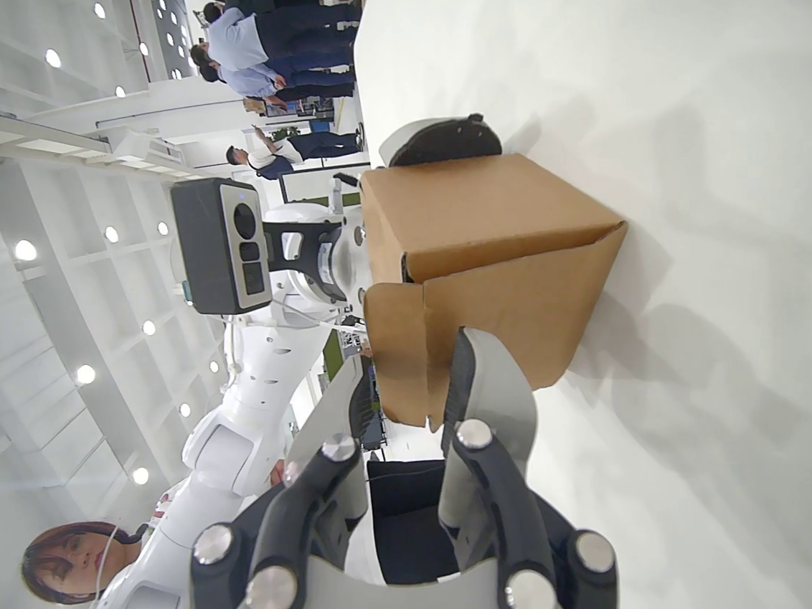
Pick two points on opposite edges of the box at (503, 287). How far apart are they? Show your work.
Real span ≈ 9.3 cm
Edges: (364, 304), (606, 276)
Apparent span = sqrt((606 - 364)^2 + (304 - 276)^2) = 244 px
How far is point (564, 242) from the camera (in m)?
0.116
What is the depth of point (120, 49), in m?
4.403
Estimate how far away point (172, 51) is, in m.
4.566
